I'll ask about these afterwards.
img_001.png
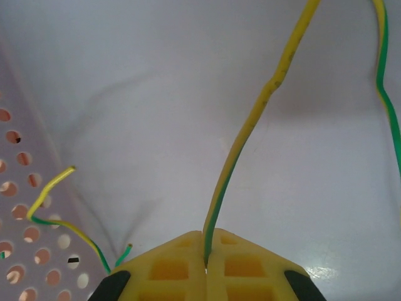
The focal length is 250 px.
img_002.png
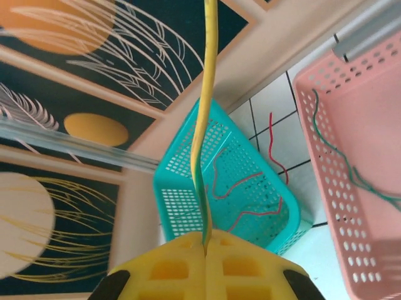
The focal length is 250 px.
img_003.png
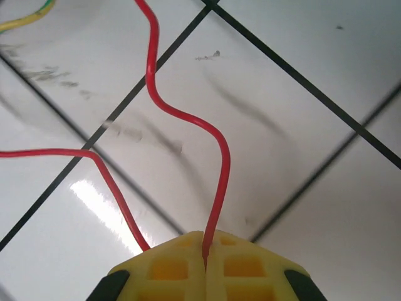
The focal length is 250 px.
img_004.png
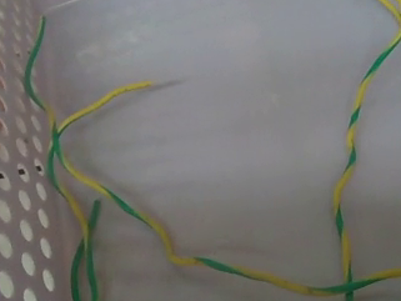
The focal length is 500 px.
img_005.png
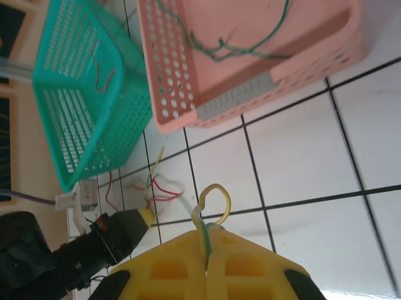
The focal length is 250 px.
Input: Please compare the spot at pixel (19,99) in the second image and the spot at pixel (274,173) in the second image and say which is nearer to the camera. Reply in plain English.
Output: The spot at pixel (274,173) in the second image, it seems.
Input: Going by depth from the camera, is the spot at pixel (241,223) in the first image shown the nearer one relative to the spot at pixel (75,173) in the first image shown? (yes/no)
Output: yes
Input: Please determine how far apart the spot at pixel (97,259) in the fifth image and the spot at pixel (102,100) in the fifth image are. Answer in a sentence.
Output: It comes to 34.5 centimetres.
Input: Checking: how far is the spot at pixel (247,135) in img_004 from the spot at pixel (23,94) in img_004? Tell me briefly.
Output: About 11.8 centimetres.
